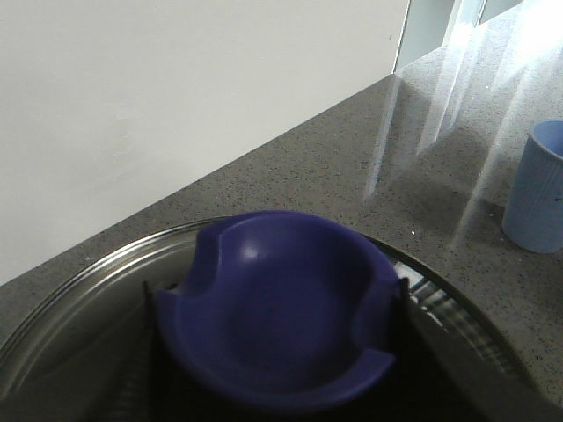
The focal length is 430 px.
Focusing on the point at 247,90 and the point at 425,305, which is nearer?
the point at 425,305

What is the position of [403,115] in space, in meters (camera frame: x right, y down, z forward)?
(0.163, -0.102, 0.582)

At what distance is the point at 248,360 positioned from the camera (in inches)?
3.81

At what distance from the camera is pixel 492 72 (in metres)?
0.720

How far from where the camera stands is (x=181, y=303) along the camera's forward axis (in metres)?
0.097

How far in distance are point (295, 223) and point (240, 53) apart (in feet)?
1.139

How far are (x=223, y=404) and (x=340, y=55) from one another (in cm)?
55.0

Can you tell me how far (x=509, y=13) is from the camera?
99.5 centimetres

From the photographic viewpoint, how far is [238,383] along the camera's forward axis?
0.084 meters

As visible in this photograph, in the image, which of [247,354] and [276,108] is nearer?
[247,354]

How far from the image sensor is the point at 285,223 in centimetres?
12.3

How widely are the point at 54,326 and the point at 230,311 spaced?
0.346 feet

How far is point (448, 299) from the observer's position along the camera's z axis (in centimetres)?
18.4

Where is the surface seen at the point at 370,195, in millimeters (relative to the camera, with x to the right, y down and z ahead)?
(92, 4, 449)

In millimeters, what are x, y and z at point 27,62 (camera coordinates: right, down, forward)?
(-168, -85, 287)

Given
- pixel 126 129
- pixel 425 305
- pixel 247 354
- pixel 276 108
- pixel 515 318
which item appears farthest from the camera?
pixel 276 108

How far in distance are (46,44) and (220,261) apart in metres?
0.256

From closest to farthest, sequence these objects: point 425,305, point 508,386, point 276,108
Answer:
1. point 508,386
2. point 425,305
3. point 276,108

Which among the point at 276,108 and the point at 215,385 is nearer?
the point at 215,385

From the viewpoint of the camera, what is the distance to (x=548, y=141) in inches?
14.90

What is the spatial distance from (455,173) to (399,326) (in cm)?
43.2

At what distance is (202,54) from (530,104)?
0.494 m

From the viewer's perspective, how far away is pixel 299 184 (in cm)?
45.8
